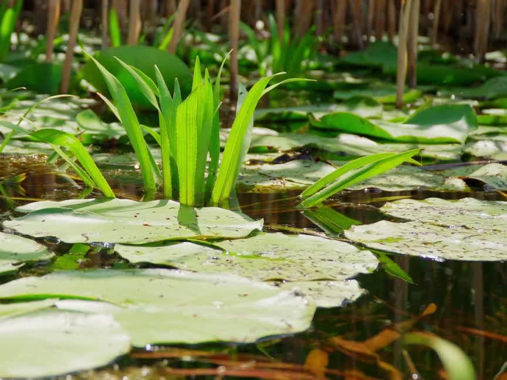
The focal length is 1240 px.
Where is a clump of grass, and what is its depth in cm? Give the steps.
Location: (188, 135)
Edges: (90, 57), (237, 177)
Span in pixels = √((237 - 90)² + (177 - 57)²) = 190 px
True span ≈ 19.8 cm
Distance = focal length · true span / span in pixels = 1240 · 19.8 / 190 = 129.2 cm
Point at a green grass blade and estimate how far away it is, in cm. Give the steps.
Location: (131, 128)
Edges: (91, 56), (155, 188)
Span in pixels = √((155 - 91)² + (188 - 56)²) = 147 px
True span ≈ 15.6 cm
Distance = focal length · true span / span in pixels = 1240 · 15.6 / 147 = 131.6 cm
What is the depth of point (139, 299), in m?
0.992
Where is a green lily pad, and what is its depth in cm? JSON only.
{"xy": [173, 302], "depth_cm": 98.8}
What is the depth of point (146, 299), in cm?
99.2
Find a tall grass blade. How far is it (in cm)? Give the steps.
Location: (354, 174)
Edges: (301, 197), (420, 149)
Span in pixels = √((420 - 301)² + (197 - 149)²) = 128 px
True span ≈ 13.2 cm
Distance = focal length · true span / span in pixels = 1240 · 13.2 / 128 = 127.9 cm
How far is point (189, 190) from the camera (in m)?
1.285
